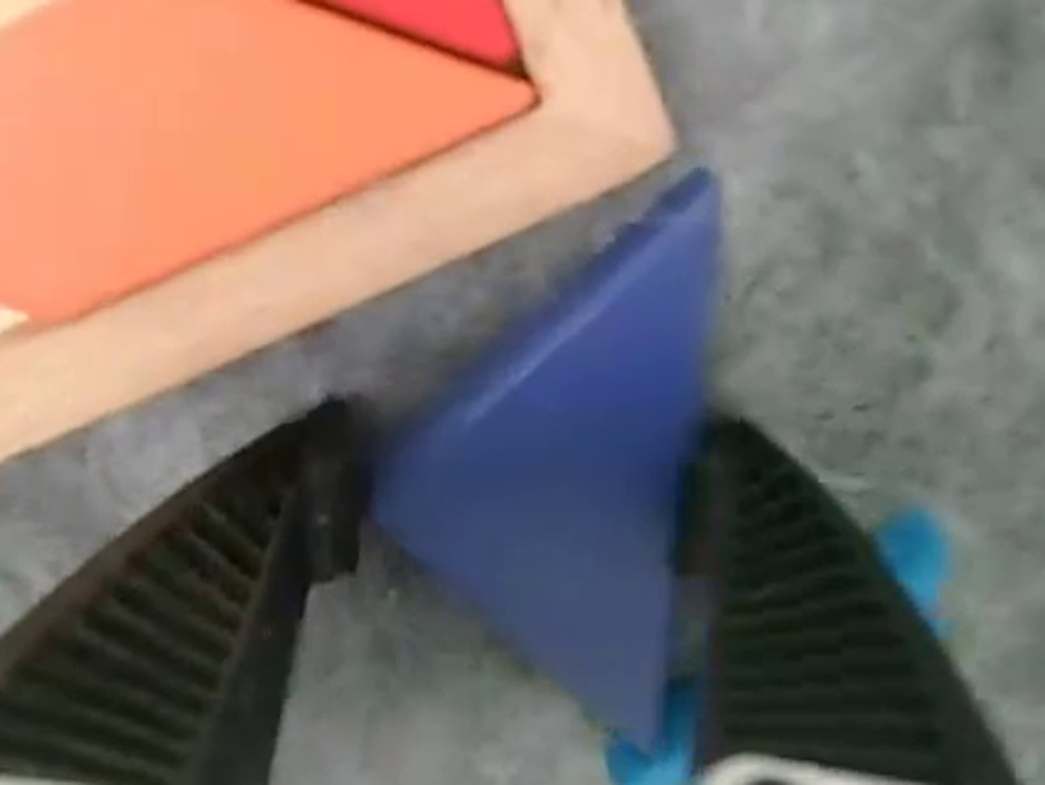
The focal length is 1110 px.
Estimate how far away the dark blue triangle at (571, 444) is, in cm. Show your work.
Actual size ≈ 2.7 cm
Opposite edges: (411, 425), (684, 459)
Apparent size = √((684 − 411)² + (459 − 425)²) = 275 px
Depth = focal length × actual size / apparent size = 1110 × 2.7 / 275 = 10.9 cm
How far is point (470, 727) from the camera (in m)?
0.130
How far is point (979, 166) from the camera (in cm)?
11.2
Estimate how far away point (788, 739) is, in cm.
8.1
